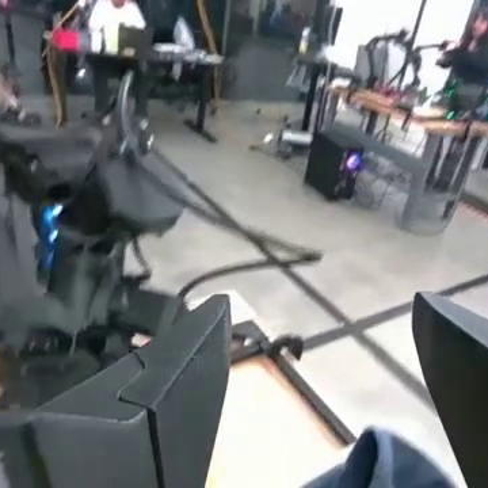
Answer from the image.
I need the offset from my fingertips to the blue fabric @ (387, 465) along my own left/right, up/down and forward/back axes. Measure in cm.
8.3 to the right, 29.4 down and 22.2 forward
